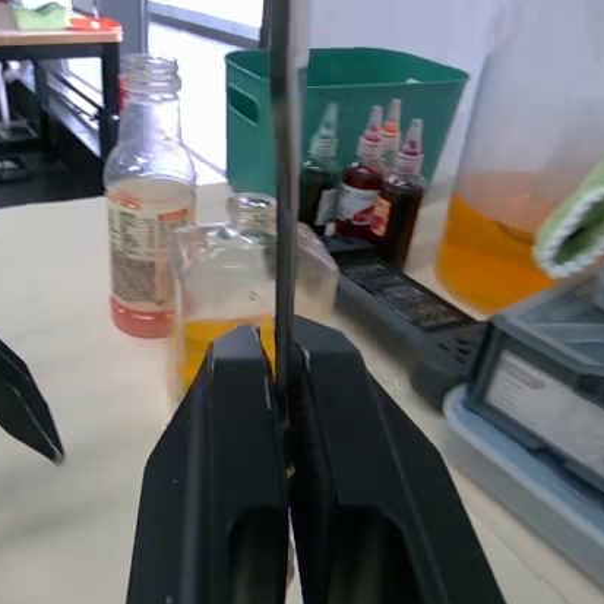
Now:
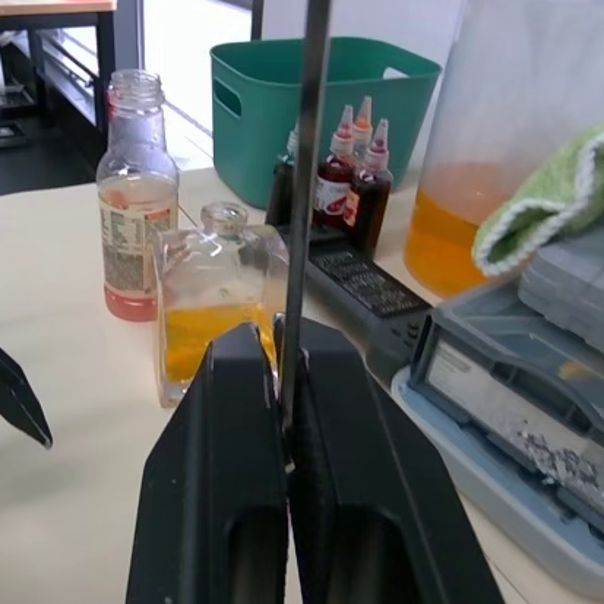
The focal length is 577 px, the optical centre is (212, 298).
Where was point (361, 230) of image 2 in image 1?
[392, 241]
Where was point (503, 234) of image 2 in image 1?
[574, 229]
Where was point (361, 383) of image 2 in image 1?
on the gripper
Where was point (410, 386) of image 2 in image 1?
[466, 407]
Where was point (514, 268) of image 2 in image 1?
[587, 267]
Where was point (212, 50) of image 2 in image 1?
[228, 56]
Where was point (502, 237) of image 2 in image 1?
[572, 232]
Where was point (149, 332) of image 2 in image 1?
[164, 350]
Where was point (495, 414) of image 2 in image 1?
[575, 437]
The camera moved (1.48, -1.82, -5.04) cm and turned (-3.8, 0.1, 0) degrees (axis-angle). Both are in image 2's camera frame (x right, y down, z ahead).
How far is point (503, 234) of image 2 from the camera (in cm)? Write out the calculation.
Same point in image 1: (574, 229)
Lens distortion: small
Without the rotation = (574, 229) rotated by (3.8, -0.1, 0) degrees = (576, 190)
Disparity in x = 576 − 503 = 73 px
Pixels from centre = 576 − 212 = 364 px
Depth = (focal length × move right − pixels from centre × move ahead) / disparity = (577 × 1.48 − 364 × (-5.04)) / 73 = (853.96 − (-1834.56)) / 73 = 2688.52 / 73 = 36.8 cm
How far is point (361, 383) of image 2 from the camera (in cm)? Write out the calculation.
Same point in image 1: it moves with the camera, so can't triangulate
Depth by eye ≈ 7.3 cm
